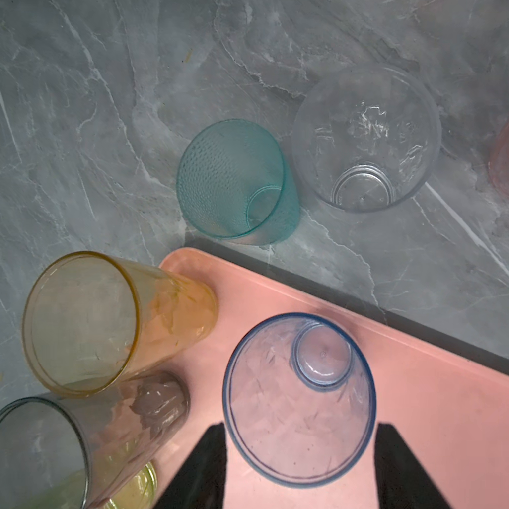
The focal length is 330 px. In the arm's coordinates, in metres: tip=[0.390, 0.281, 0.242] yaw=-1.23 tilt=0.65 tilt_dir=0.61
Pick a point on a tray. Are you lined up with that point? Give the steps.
Tray: at (479, 427)
Spot straight below the gripper: (339, 348)
Gap right in the image ~ 0.115 m
Gap up in the image ~ -0.059 m
Image right, in the arm's axes = (cos(yaw), sin(yaw)) = (cos(-1.23), sin(-1.23)) = (0.334, -0.942)
Image up, in the arm's axes = (-sin(yaw), cos(yaw)) = (0.942, 0.334)
Move = gap right * image right + gap up * image up = 0.115 * (0.334, -0.942) + (-0.059) * (0.942, 0.334) = (-0.017, -0.128) m
Goal = tip + move = (0.390, 0.281) + (-0.017, -0.128) = (0.373, 0.153) m
Length of the move = sqrt((-0.017)**2 + (-0.128)**2) = 0.129 m
Lined up (within 0.02 m)? 0.129 >= 0.02, so no
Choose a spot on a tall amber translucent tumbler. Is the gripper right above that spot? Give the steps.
Tall amber translucent tumbler: at (111, 314)
Spot straight below the gripper: (339, 348)
Gap right in the image ~ -0.133 m
Gap up in the image ~ 0.031 m
Image right, in the arm's axes = (cos(yaw), sin(yaw)) = (cos(-1.23), sin(-1.23)) = (0.334, -0.942)
Image up, in the arm's axes = (-sin(yaw), cos(yaw)) = (0.942, 0.334)
Move = gap right * image right + gap up * image up = -0.133 * (0.334, -0.942) + 0.031 * (0.942, 0.334) = (-0.015, 0.136) m
Goal = tip + move = (0.390, 0.281) + (-0.015, 0.136) = (0.375, 0.417) m
Length of the move = sqrt((-0.015)**2 + 0.136**2) = 0.137 m
Lined up (within 0.02 m)? 0.137 >= 0.02, so no
